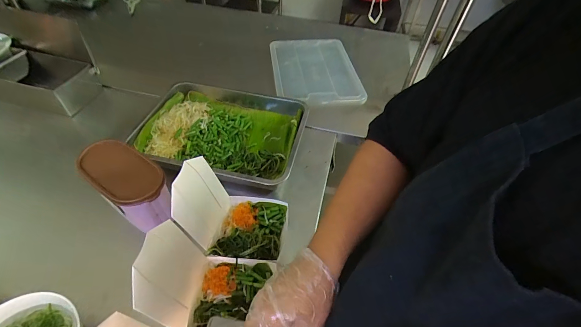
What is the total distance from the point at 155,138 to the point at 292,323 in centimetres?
56.5

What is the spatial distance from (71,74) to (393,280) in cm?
97.2

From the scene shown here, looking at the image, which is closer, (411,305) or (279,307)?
(411,305)

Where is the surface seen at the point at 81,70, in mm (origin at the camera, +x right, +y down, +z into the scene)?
(-585, -258, 796)

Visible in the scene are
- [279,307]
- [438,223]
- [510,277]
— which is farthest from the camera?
[279,307]

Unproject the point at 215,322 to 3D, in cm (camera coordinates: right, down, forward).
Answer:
(-9.7, 20.3, 36.6)

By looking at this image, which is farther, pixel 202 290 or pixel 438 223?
pixel 202 290

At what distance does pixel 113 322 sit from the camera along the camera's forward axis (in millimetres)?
317

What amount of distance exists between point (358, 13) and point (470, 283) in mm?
2644

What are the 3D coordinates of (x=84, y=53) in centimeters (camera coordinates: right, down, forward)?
(-58.5, -31.1, 81.0)

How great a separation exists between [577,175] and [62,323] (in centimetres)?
61.3

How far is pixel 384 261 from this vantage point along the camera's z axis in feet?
0.879

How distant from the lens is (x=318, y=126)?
780 mm

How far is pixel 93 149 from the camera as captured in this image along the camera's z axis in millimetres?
513

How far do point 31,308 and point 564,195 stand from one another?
0.637m

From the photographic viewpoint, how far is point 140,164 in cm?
51.6

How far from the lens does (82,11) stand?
1135mm

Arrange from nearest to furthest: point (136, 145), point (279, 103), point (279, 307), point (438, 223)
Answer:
1. point (438, 223)
2. point (279, 307)
3. point (136, 145)
4. point (279, 103)

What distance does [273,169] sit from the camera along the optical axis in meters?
0.651

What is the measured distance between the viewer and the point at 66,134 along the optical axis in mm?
733

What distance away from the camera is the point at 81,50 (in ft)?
2.637

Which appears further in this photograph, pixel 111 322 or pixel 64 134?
pixel 64 134

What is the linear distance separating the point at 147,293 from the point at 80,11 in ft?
4.188
